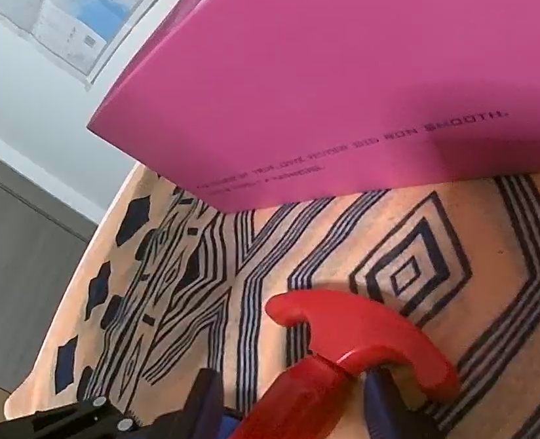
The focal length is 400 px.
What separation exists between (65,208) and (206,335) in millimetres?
1353

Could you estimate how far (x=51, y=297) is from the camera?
4.126 ft

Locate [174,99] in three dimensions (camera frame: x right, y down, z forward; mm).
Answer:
(-40, -51, 161)

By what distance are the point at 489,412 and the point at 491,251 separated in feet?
0.169

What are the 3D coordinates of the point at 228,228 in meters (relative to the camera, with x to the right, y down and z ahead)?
(-0.025, 0.005, 0.247)

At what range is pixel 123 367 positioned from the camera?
0.252 metres

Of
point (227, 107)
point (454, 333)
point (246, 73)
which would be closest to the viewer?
point (454, 333)

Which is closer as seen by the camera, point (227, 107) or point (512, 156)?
point (512, 156)

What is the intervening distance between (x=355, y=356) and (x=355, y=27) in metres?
0.095

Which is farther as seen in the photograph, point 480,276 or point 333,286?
point 333,286

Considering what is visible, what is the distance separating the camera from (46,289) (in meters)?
1.254

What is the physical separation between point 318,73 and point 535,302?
95 mm

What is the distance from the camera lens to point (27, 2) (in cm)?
52.6

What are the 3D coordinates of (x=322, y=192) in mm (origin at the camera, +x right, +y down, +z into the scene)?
(25, -13, 194)

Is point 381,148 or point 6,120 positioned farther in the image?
point 6,120

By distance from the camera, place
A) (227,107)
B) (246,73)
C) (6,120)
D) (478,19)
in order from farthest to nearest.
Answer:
(6,120) → (227,107) → (246,73) → (478,19)

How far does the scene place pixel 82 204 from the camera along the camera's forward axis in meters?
1.375

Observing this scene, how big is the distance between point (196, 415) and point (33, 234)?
142.4cm

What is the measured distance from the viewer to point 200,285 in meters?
0.233

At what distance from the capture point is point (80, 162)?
1.091 metres

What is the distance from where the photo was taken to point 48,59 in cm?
67.0

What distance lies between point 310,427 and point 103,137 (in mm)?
188

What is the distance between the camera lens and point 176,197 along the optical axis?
35.4 cm
